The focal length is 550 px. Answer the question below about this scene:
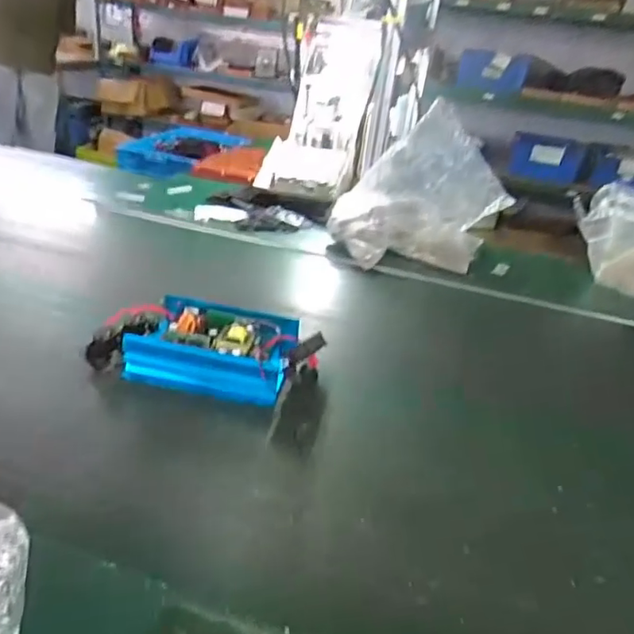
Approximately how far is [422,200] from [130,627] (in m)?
0.941

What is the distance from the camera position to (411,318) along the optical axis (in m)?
1.245

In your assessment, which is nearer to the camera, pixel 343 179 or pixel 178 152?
pixel 343 179

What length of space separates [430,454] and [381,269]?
0.438m

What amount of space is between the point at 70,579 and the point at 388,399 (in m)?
0.930

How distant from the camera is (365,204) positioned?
49.50 inches

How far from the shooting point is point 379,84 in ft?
3.939

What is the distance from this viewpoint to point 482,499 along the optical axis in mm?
1219

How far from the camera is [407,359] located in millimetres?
1276

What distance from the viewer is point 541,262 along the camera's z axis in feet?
4.102

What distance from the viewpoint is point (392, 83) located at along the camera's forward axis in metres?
1.202

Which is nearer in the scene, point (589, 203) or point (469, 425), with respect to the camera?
point (589, 203)

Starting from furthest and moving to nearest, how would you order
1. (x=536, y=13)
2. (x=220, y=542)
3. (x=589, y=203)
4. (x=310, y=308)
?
(x=536, y=13), (x=310, y=308), (x=589, y=203), (x=220, y=542)

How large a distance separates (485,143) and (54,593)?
2.655m

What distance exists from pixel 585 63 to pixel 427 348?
1504 millimetres

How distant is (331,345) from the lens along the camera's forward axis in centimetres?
134.8

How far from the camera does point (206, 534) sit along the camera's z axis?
2.513 feet

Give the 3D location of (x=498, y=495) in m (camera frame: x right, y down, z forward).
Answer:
(0.394, 0.387, 1.194)

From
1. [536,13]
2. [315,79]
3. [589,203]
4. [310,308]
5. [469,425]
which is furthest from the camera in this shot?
[536,13]

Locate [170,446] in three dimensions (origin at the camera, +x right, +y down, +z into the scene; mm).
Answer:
(-205, 180, 770)

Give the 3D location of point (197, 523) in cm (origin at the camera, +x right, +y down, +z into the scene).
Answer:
(-16.7, 28.8, 76.8)

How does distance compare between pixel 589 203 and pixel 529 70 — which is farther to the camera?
pixel 529 70

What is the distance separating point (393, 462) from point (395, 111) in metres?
1.039
